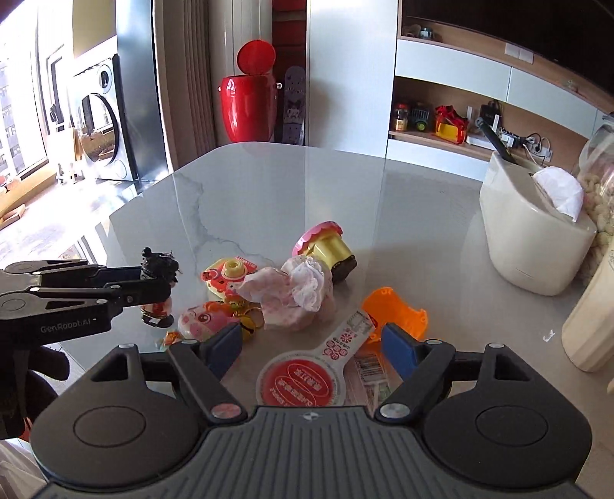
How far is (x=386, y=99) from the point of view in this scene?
119.2 centimetres

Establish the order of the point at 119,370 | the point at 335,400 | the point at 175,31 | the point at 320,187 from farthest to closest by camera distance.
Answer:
the point at 175,31
the point at 320,187
the point at 335,400
the point at 119,370

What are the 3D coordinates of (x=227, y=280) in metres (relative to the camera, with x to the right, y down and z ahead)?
(-0.075, 0.019, 0.250)

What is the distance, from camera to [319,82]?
1243mm

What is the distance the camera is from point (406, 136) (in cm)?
127.5

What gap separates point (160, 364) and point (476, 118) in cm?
178.8

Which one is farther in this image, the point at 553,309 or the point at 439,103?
the point at 439,103

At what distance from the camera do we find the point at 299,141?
159.7 centimetres

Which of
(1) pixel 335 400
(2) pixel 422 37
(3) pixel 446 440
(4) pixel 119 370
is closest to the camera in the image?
(3) pixel 446 440

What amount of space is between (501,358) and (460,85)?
1.408 metres

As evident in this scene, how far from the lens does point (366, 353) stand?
209mm

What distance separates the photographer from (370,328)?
0.711 ft

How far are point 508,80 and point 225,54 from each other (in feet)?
4.500

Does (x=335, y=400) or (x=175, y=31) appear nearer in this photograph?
(x=335, y=400)

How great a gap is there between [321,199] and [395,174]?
179 millimetres

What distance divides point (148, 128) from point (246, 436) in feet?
5.204

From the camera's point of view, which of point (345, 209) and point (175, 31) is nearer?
point (345, 209)

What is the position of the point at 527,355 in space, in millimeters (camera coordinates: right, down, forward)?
(206, 92, 203)

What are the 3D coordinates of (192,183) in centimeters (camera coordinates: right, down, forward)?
(-20.9, -13.1, 46.0)

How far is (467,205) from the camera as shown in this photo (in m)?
0.419

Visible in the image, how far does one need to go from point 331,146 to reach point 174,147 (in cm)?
81.4

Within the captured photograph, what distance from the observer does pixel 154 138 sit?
1.218m

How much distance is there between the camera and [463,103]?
49.31 inches
